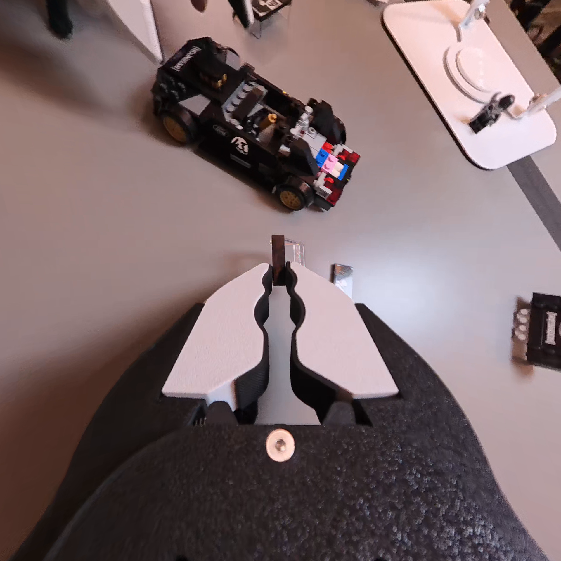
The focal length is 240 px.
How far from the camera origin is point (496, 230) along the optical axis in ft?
0.784

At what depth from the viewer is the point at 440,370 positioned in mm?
189

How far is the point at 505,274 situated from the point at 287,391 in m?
0.239

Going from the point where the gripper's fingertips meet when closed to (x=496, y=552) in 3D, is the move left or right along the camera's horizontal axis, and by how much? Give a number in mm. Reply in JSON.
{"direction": "right", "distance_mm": 34}

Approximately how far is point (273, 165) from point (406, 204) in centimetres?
13.4

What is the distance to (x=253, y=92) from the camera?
0.564ft

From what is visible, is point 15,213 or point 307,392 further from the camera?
point 15,213

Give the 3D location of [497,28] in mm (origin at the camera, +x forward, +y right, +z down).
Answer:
(326, 300, -349)

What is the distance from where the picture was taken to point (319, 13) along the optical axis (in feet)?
0.821

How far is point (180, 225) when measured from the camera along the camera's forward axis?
0.551 feet

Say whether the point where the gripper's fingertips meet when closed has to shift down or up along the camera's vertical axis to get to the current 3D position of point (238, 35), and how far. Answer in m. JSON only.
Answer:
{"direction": "up", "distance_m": 0.219}

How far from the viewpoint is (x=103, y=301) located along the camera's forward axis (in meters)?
0.146

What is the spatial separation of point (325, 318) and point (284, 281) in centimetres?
5.7

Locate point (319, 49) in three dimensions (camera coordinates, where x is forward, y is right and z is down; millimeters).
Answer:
(239, 40, -234)

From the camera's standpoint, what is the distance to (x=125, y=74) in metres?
0.184

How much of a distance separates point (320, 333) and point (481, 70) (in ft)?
1.295

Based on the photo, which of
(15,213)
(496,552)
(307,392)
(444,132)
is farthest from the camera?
(444,132)

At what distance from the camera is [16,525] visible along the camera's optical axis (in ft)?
0.379

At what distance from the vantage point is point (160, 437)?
0.054m

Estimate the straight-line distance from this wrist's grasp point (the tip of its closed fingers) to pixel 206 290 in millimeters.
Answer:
56

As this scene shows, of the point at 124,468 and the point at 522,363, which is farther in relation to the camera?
the point at 522,363

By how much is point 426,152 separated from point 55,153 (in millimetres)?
315

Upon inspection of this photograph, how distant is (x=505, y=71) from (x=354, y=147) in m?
0.263

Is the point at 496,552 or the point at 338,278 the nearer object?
the point at 496,552

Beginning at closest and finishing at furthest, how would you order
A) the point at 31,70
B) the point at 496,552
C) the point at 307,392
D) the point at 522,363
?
the point at 496,552 < the point at 307,392 < the point at 31,70 < the point at 522,363

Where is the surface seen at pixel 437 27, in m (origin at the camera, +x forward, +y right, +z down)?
(0.287, 0.191, -0.309)

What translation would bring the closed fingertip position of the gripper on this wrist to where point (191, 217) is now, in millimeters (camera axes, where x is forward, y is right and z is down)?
(27, -64, -37)
